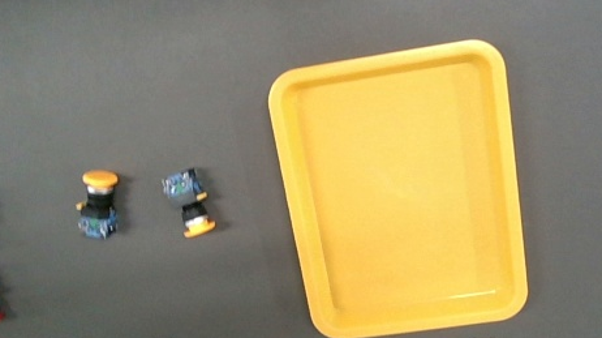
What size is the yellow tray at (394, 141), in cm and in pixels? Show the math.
Physical size ≈ 33.4 cm
Edges: (382, 55), (425, 328)
Apparent size = √((425 − 382)² + (328 − 55)²) = 276 px
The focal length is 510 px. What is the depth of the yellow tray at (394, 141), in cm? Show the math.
Depth = focal length × physical size ÷ apparent size = 510 × 33.4 ÷ 276 = 61.7 cm
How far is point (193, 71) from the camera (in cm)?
60.0
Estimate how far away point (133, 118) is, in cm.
61.9
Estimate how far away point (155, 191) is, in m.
0.638
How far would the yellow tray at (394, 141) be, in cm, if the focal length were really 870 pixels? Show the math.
Depth = focal length × physical size ÷ apparent size = 870 × 33.4 ÷ 276 = 105.3 cm
